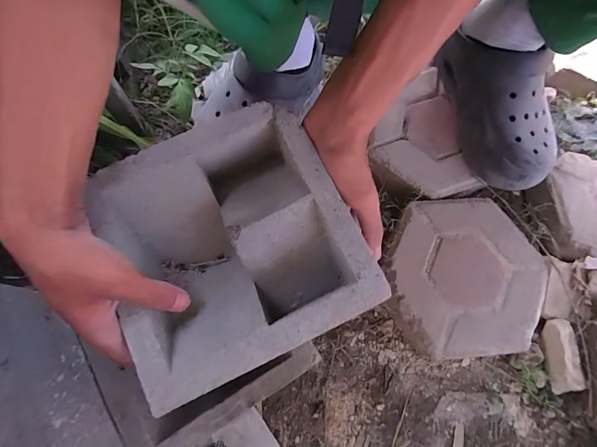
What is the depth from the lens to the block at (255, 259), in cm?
29.9
